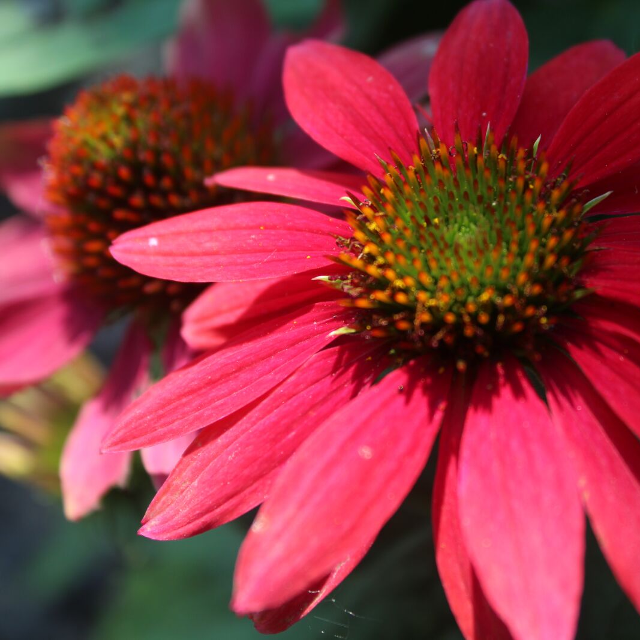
Operator: I'm wondering whether the disc floret near 465,249 is less wide than 0.67 in.
Robot: Nope.
